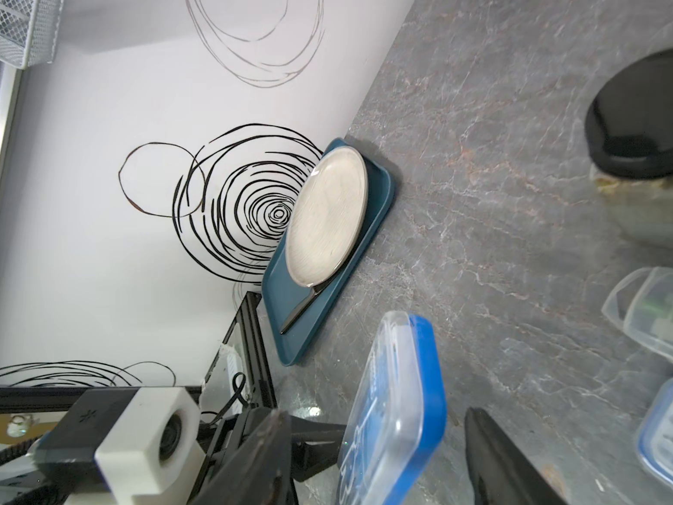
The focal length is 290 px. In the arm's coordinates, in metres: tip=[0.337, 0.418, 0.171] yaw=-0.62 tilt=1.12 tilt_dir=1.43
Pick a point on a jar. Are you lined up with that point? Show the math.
Jar: pixel (664, 116)
Spot straight below the gripper: (538, 421)
Gap right in the picture ≈ 0.097 m
Gap up in the picture ≈ 0.089 m
Picture right, in the arm's axes = (cos(yaw), sin(yaw)) = (cos(-0.62), sin(-0.62)) = (0.814, -0.581)
Picture up, in the arm's axes = (-sin(yaw), cos(yaw)) = (0.581, 0.814)
Move = gap right × picture right + gap up × picture up = 0.097 × (0.814, -0.581) + 0.089 × (0.581, 0.814) = (0.131, 0.016) m
New position = tip + move = (0.337, 0.418) + (0.131, 0.016) = (0.468, 0.434) m
Length of the move = √(0.131² + 0.016²) = 0.132 m
Lined up (within 0.02 m)? 0.132 ≥ 0.02, so no
